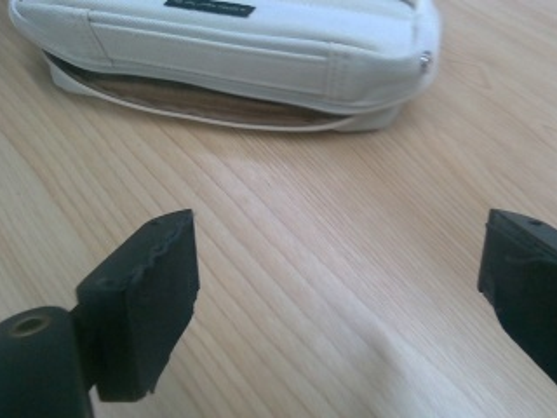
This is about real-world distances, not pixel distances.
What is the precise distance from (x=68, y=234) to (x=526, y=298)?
0.186m

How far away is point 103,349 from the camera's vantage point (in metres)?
0.068

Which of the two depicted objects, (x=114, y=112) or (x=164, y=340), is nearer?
(x=164, y=340)

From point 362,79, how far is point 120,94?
0.459 feet

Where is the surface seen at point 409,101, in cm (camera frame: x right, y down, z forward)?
(7.7, -6.3, 21.6)

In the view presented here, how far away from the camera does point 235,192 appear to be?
0.629 feet

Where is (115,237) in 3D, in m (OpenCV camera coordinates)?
(-0.076, 0.013, 0.183)

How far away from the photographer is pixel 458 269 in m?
0.166

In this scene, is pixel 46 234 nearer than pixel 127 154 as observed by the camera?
Yes

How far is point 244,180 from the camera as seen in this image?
0.640 ft

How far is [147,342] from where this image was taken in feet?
0.237

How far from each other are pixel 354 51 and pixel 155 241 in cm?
12.8

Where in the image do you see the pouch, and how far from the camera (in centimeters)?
(234,53), 17.8 centimeters

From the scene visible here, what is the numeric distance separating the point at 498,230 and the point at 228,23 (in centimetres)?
14.4

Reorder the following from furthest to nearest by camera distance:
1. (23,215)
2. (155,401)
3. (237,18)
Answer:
(23,215) > (237,18) > (155,401)

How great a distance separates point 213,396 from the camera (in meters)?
0.148

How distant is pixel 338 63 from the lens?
17.0cm

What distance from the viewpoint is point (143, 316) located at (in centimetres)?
7.1
